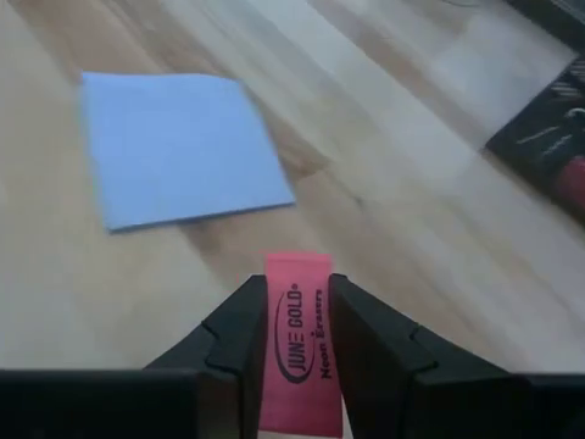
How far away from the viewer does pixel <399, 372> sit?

About 64 millimetres

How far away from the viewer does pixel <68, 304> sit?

About 119 millimetres

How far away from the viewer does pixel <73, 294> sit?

About 121 millimetres

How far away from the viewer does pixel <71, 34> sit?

About 185 millimetres

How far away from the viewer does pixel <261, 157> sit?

About 176 millimetres

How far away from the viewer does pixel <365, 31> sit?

About 276 millimetres

